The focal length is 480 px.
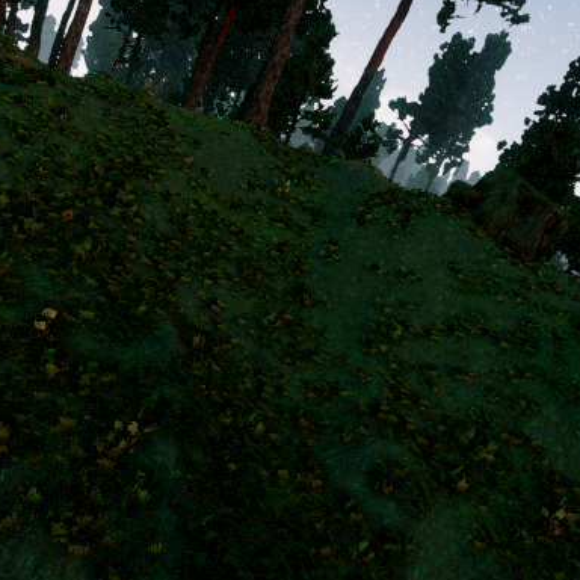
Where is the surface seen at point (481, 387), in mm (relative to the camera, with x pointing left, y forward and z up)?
(-4983, 13199, -2626)

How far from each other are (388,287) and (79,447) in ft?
34.6

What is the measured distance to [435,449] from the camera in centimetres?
1133

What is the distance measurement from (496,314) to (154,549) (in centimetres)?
1214

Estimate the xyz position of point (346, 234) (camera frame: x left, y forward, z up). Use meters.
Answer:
(-1.80, 16.47, 1.77)

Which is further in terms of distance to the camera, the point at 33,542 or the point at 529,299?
the point at 529,299

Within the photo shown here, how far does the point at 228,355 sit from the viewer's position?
11.9 meters

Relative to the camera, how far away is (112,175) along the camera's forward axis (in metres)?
14.1

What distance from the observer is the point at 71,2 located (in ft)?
185

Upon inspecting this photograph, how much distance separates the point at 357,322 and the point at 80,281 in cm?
759

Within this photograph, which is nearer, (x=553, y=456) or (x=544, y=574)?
(x=544, y=574)

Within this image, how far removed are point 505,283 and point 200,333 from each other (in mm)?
10213

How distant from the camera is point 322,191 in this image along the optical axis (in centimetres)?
1858

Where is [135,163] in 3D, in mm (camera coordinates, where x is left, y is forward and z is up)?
(4844, 14886, 3869)

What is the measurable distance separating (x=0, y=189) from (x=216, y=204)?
6.62 m

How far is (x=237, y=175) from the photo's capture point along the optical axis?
17.4m

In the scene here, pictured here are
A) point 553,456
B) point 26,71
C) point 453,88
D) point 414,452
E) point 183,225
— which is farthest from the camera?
point 453,88

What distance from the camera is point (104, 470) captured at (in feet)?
22.5

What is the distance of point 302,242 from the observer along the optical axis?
638 inches

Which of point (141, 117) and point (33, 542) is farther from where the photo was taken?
point (141, 117)

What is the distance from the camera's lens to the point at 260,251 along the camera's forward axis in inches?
604

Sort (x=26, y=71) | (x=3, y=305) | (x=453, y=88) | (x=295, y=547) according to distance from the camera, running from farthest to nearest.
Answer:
(x=453, y=88)
(x=26, y=71)
(x=3, y=305)
(x=295, y=547)

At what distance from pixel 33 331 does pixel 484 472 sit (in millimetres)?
10248
